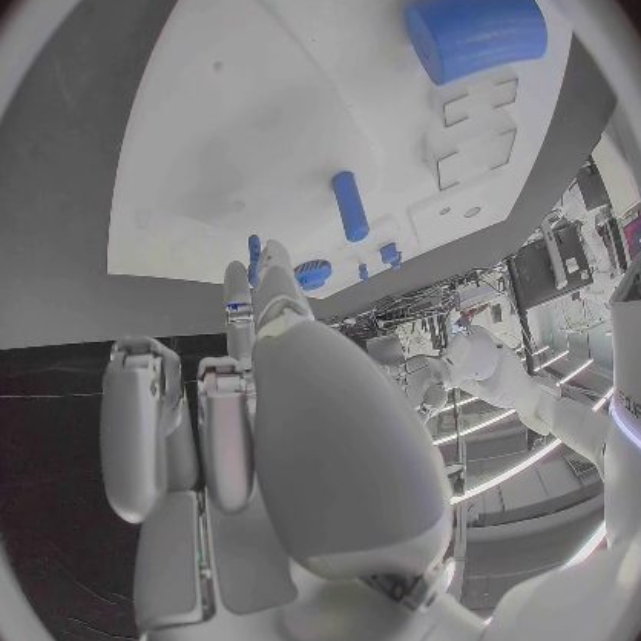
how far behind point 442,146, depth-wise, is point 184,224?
About 2.5 cm.

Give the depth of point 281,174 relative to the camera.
About 13.2 cm.

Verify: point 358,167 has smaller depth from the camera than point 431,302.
Yes.

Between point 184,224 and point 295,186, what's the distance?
About 9.2 cm.

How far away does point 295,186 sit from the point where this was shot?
About 14.6 cm.

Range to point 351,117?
About 10.3 cm.

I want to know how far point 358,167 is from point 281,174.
About 5.8 cm.

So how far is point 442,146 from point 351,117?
About 6.8 cm.

